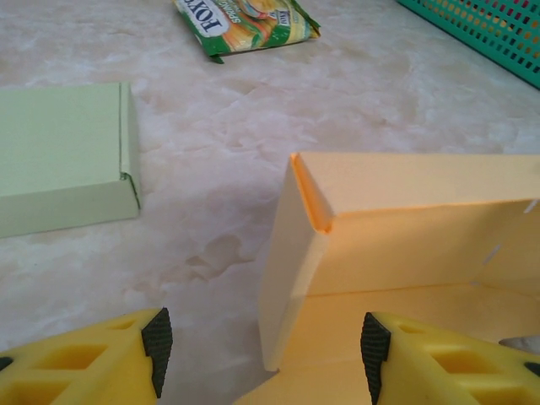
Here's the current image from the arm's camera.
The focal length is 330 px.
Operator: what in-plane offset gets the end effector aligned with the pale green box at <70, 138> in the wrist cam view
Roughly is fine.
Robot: 133 millimeters to the left / 15 millimeters up
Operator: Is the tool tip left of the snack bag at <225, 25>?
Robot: No
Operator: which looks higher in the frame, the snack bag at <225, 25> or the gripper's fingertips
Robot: The snack bag at <225, 25>
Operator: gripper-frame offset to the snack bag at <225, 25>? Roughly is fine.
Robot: 46 millimeters to the left / 90 millimeters up / 345 millimeters forward
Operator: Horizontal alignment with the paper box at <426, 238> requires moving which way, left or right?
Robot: Right
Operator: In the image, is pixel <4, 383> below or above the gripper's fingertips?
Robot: Below
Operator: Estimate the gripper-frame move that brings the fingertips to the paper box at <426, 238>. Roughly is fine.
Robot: 87 millimeters to the right / 24 millimeters down / 86 millimeters forward
